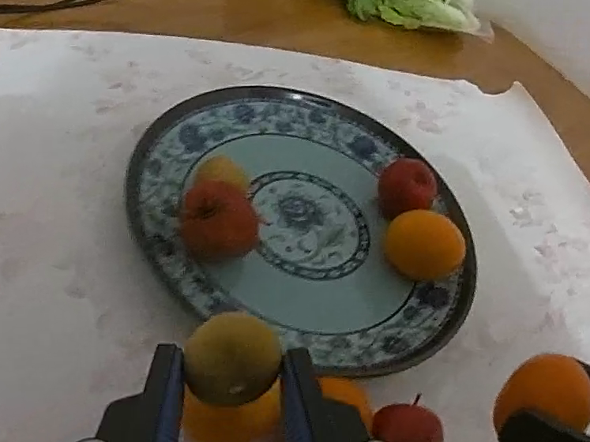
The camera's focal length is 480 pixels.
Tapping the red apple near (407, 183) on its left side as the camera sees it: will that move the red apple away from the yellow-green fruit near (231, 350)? yes
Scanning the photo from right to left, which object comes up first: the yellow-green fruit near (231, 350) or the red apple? the red apple
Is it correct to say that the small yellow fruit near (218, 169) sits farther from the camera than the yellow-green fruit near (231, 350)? yes
